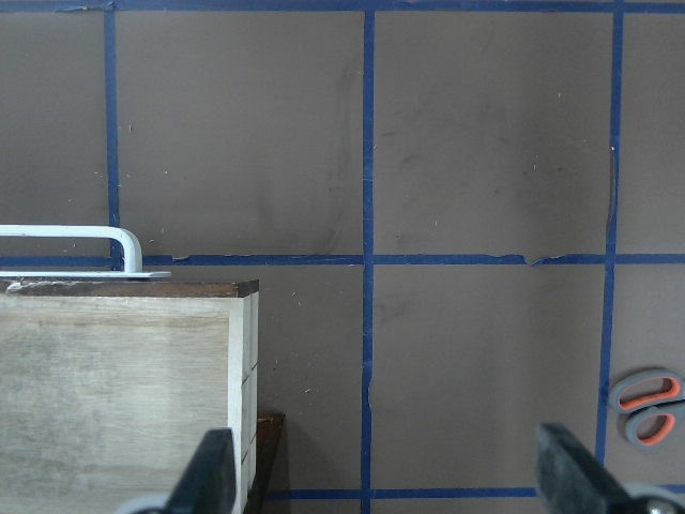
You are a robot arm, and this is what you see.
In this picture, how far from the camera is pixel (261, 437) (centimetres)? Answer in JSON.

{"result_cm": 44.5}

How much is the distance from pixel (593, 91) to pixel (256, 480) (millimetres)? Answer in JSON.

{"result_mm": 457}

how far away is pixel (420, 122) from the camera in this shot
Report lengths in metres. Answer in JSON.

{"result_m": 0.474}

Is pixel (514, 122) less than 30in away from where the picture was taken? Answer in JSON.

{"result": true}

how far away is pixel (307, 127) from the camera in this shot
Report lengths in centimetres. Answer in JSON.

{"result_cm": 47.2}

